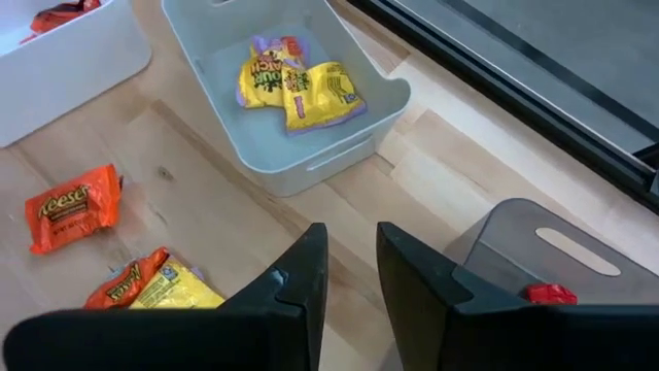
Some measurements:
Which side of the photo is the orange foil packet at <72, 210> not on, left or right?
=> right
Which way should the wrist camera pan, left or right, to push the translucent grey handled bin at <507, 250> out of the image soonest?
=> left
